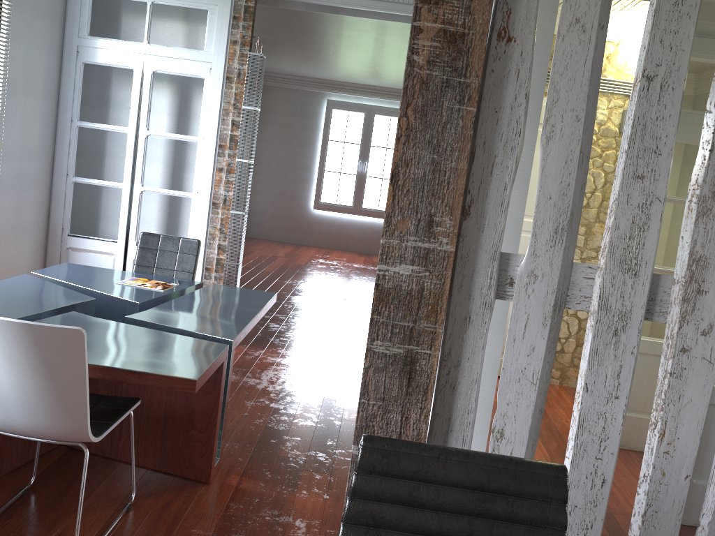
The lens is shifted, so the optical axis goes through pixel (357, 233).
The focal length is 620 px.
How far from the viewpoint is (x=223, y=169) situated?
4.72 metres

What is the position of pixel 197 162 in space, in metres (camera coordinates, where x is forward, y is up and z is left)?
(4.74, 0.54, 1.23)

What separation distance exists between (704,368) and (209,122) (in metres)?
3.92

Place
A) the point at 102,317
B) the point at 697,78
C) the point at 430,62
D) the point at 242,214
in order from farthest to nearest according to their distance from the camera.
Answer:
the point at 697,78
the point at 242,214
the point at 102,317
the point at 430,62

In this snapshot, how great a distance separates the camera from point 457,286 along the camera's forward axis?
1.52 metres

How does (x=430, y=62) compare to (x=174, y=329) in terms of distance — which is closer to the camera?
(x=430, y=62)

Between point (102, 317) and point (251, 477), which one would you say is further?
point (102, 317)

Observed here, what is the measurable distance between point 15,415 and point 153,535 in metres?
0.76

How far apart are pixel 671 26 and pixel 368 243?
32.6 feet

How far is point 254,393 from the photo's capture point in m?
4.04

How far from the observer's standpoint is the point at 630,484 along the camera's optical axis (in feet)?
11.4

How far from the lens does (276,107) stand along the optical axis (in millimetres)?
11175

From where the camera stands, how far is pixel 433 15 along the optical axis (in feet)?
4.66

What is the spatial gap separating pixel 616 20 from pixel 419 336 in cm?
421

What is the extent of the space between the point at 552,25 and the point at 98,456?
109 inches

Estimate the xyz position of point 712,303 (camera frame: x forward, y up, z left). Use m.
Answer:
(1.49, -0.17, -0.86)

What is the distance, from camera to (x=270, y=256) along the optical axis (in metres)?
9.60

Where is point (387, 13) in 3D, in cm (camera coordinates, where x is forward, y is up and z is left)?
(512, 182, -25)

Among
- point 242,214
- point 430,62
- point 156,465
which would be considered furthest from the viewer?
point 242,214

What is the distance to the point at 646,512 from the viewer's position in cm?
155

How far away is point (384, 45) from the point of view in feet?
23.7

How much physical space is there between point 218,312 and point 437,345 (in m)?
2.15

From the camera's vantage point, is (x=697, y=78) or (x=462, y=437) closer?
(x=462, y=437)
